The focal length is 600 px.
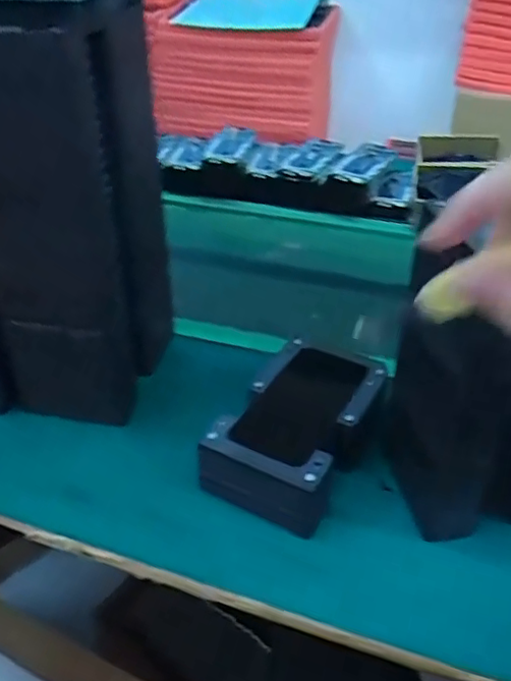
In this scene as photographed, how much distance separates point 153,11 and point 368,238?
1.542 m

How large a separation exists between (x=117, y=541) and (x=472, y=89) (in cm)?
205.8

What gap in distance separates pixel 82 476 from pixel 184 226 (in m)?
0.547

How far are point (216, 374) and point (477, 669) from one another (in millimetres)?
388

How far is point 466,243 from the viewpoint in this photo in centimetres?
23.3

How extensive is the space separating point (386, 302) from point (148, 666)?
68.1cm

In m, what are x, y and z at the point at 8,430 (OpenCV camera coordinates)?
(-0.251, 0.091, 0.609)

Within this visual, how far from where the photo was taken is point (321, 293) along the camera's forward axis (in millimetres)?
843

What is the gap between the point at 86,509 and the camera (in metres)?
0.535

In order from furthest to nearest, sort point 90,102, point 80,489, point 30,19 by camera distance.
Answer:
point 80,489 → point 90,102 → point 30,19

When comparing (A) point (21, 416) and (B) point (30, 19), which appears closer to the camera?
(B) point (30, 19)

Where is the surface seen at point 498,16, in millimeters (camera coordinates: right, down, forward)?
(681, -908, 1689)

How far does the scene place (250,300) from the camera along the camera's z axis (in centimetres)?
82.6

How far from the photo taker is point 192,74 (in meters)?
1.970

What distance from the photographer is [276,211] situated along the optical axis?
3.547 ft

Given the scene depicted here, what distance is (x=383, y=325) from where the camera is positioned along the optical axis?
784 mm

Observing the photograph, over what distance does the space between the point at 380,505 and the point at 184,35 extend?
1.692 m

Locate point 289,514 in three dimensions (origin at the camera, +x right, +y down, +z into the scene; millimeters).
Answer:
(30, 153, 532)

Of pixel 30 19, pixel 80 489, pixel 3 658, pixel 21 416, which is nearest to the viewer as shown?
pixel 30 19

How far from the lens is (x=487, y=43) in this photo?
1813mm

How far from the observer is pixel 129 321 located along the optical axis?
62.4 cm

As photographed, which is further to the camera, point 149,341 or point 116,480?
point 149,341
